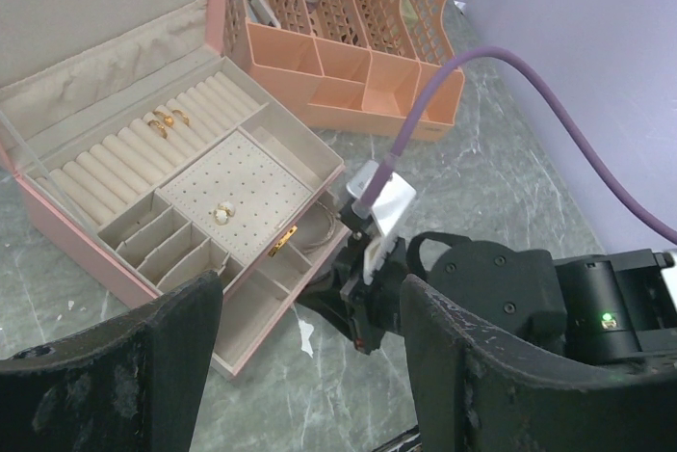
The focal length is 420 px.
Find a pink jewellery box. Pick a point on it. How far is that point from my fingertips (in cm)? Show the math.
Where the fingertips would meet: pixel (310, 279), depth ≈ 14.9 cm
Pink jewellery box: pixel (173, 174), depth ≈ 34.8 cm
Ahead = object depth - fingertip depth = 34.8 - 14.9 = 19.9 cm
Right of the fingertips ≈ -12.3 cm
Down from the fingertips ≈ -6.4 cm
Total distance = sqrt(ahead^2 + right^2 + down^2) = sqrt(19.9^2 + (-12.3)^2 + (-6.4)^2) = 24.3 cm
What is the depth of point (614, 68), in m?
0.712
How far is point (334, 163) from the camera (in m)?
0.436
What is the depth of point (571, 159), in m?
0.799
